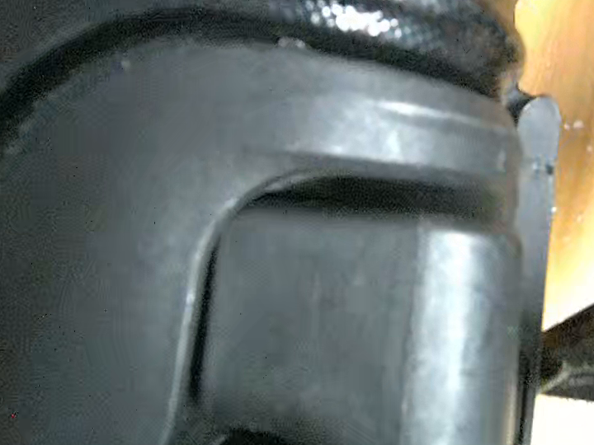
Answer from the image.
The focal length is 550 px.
Seen from the camera, pixel (x=63, y=29) lies at a depth of 0.066 metres.
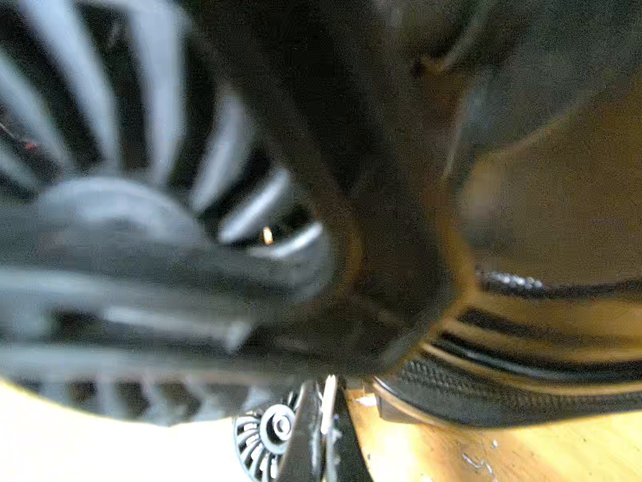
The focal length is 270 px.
Seen from the camera, pixel (x=281, y=463) lies at a depth of 0.066 metres.
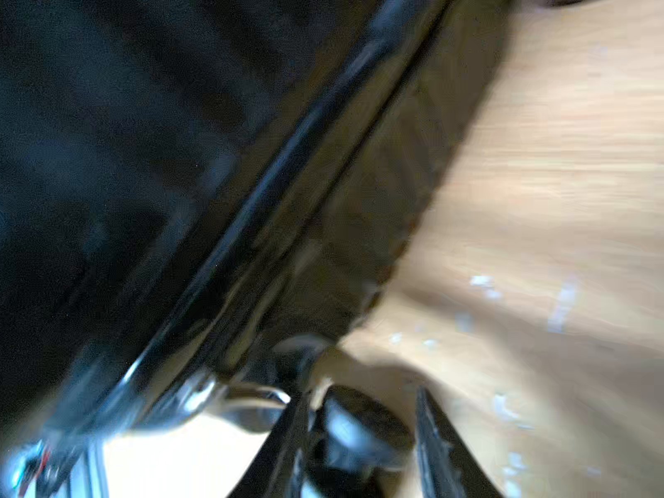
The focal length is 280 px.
Seen from the camera, the wheel located at (x=351, y=430) lies at a depth of 0.127 metres.
